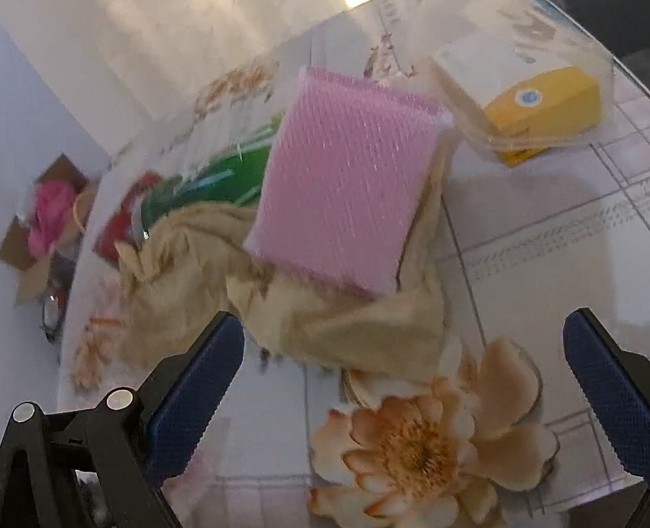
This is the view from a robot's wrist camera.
depth reading for pixel x=146, y=76: 1138 mm.
pink sponge visible: Yes.
distance camera to pixel x=346, y=362: 177 mm.
